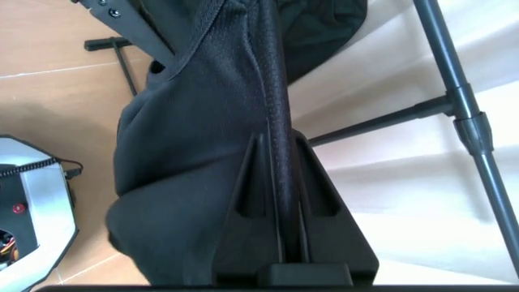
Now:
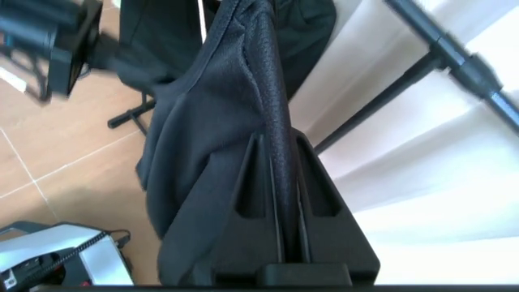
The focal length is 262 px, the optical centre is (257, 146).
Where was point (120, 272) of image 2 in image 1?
[61, 204]
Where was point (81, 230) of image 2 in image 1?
[28, 150]
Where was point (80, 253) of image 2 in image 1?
[22, 173]
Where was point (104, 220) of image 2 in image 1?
[55, 145]
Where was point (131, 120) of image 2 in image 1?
[113, 49]
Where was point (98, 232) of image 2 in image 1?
[47, 157]
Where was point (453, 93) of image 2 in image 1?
[439, 134]
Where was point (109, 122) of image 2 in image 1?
[86, 42]
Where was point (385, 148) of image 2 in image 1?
[359, 161]
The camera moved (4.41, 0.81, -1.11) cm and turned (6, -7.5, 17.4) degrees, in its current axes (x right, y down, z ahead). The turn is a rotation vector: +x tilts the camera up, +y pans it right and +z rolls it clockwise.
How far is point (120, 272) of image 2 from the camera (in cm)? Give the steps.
Same point in image 1: (61, 204)
Lens distortion: small
With the camera's turn undone = (61, 204) rotated by (-6, 7.5, -17.4) degrees = (132, 277)
Disparity in x = 132 − 120 = 12 px
Pixels from centre = 132 − 257 = -125 px
Depth = (focal length × move right − pixels from centre × move ahead) ÷ disparity = (262 × 4.41 − (-125) × (-1.11)) ÷ 12 = (1155.42 − 138.75) ÷ 12 = 1016.67 ÷ 12 = 84.7 cm
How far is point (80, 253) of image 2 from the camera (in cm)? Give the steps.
Same point in image 1: (22, 173)
Lens distortion: too large to triangulate
Depth by eye ≈ 84.2 cm
